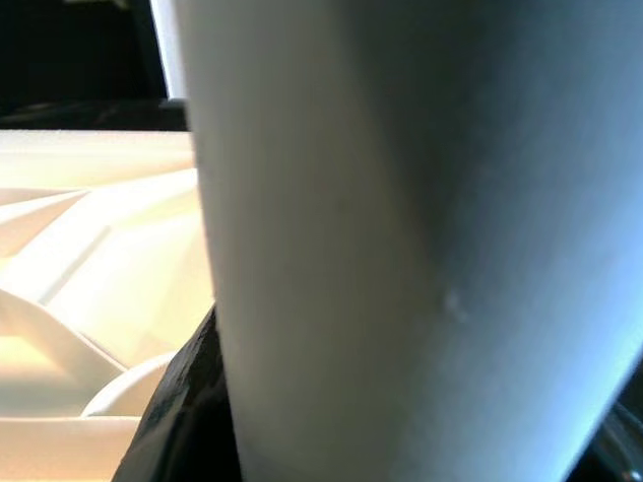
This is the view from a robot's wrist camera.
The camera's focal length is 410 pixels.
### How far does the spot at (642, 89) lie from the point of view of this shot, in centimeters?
4.2 centimeters

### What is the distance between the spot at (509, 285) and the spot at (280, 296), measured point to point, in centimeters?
2.9 centimeters

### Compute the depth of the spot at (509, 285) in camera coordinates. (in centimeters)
5.0 centimeters

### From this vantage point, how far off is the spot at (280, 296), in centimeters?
5.6 centimeters

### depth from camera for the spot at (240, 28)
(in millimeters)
40 millimeters

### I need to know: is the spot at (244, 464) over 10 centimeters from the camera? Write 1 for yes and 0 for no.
0

